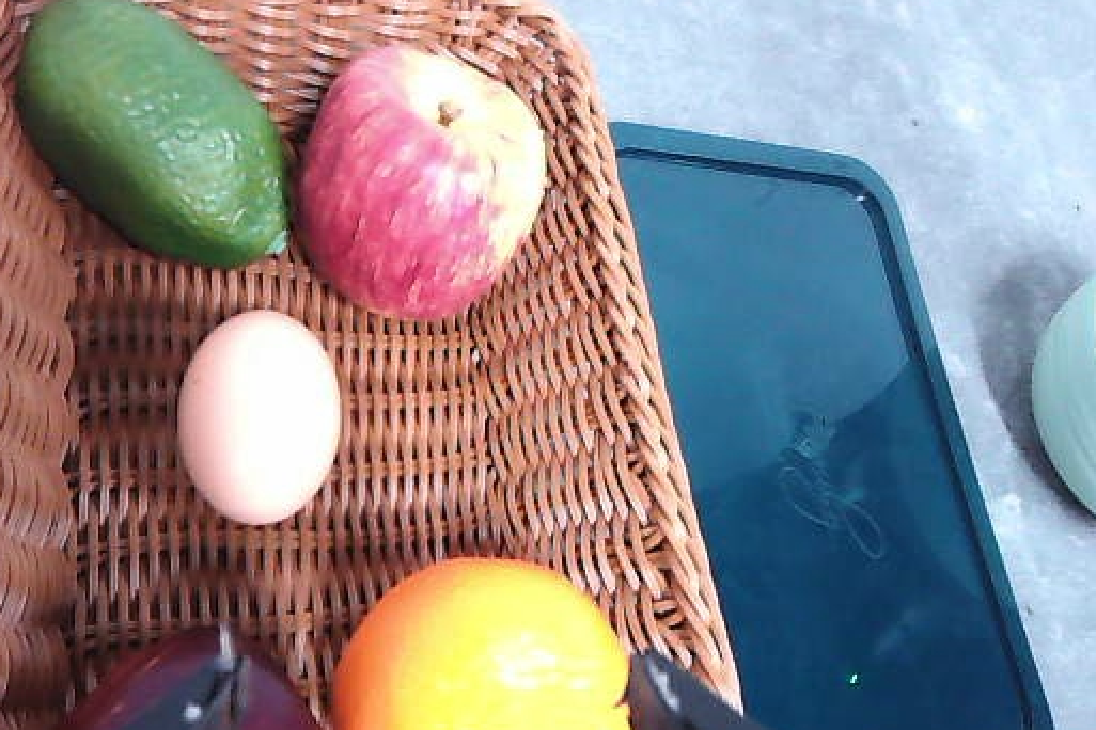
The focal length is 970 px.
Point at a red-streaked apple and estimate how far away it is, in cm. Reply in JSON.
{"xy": [421, 184], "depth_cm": 25.9}
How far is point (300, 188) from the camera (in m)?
0.283
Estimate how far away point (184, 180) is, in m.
0.259
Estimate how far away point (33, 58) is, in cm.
25.5
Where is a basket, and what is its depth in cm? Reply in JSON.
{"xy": [511, 434], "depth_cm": 31.3}
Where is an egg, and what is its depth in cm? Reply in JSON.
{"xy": [259, 406], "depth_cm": 25.1}
